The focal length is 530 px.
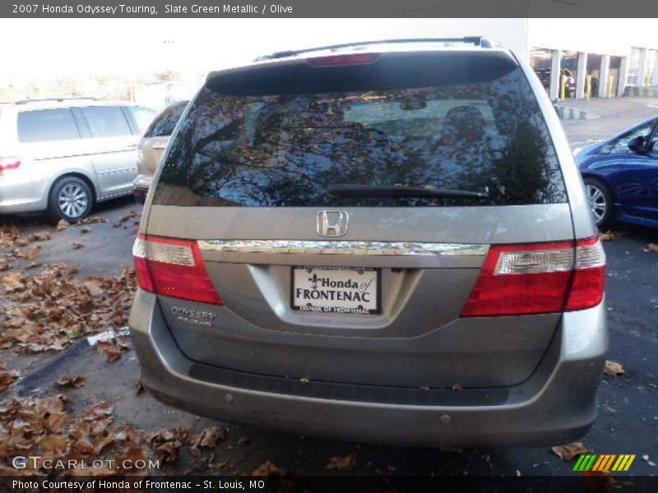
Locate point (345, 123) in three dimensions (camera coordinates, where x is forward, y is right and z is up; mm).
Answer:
(2184, 66, 503)

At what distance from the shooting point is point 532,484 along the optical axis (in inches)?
98.0

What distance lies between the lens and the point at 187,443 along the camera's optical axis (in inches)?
114

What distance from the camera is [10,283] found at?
18.4ft

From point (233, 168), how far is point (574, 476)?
2.13 metres

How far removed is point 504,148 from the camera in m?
2.03

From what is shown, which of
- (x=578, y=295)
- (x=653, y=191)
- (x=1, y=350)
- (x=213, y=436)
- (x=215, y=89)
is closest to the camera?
(x=578, y=295)

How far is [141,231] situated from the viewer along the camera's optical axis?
7.73ft

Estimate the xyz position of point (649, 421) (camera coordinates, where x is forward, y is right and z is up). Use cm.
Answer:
(292, 175, -96)

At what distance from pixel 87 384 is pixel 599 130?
21038 mm

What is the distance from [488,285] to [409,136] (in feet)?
2.20

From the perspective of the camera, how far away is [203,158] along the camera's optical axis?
231 cm

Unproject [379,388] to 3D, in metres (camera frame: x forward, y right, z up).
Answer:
(2.08, 0.20, -0.55)

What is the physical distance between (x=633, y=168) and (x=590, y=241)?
506 cm

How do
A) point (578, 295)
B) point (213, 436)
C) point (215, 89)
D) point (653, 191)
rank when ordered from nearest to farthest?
point (578, 295) < point (215, 89) < point (213, 436) < point (653, 191)

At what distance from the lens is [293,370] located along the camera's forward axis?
217 cm

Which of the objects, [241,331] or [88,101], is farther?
[88,101]

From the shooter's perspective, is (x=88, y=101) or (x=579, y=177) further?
(x=88, y=101)

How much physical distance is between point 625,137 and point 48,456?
22.2 feet

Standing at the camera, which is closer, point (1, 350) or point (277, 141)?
point (277, 141)

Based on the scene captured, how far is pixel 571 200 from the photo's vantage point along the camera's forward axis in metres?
1.94

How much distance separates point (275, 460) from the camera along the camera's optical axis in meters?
2.74

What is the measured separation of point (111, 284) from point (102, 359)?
5.60ft
